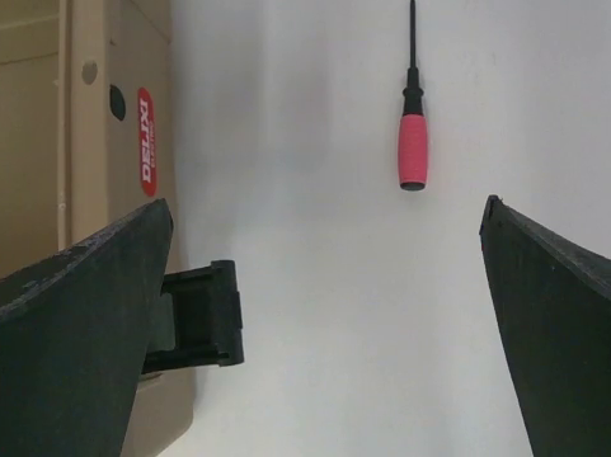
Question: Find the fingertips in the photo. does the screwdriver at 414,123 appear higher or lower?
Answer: higher

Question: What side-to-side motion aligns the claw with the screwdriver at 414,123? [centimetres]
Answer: 6.4 cm to the right

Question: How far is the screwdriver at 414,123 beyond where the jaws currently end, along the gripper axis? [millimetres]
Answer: 191 mm

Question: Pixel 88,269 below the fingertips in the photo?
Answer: yes

